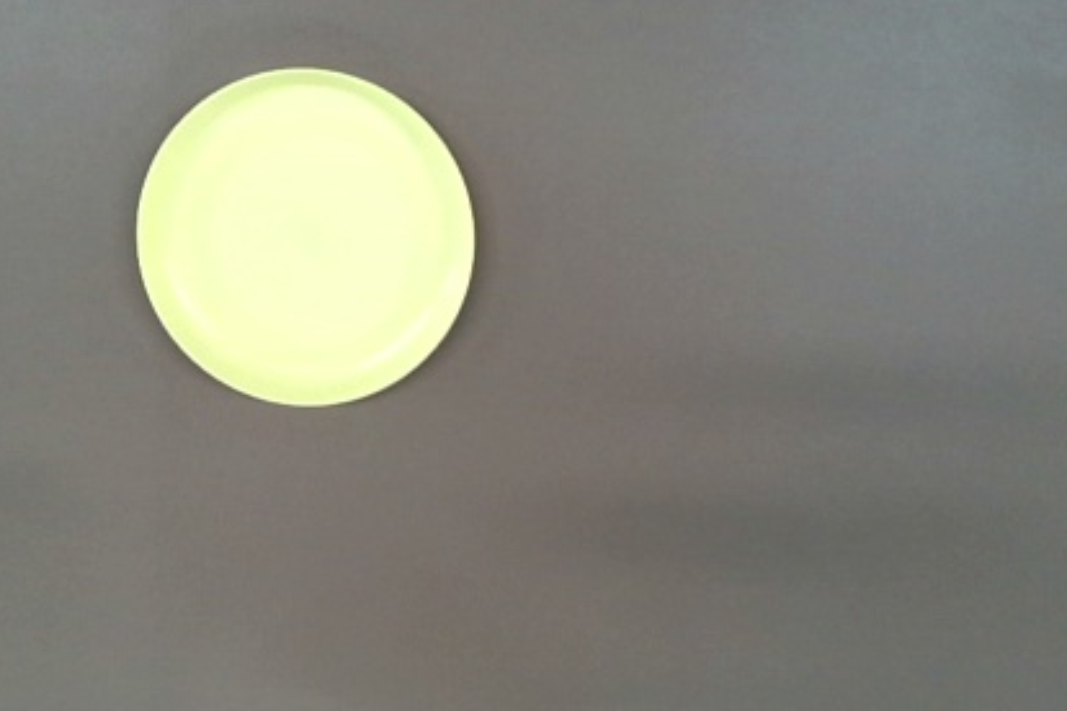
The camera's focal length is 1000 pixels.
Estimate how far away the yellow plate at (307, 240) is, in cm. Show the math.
True size ≈ 18.6 cm
Opposite edges: (305, 70), (305, 405)
Apparent size = 405 - 70 = 335 px
Depth = focal length · true size / apparent size = 1000 · 18.6 / 335 = 55.5 cm
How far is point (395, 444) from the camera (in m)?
0.593
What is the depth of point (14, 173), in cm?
55.3
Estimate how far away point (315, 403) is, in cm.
58.0
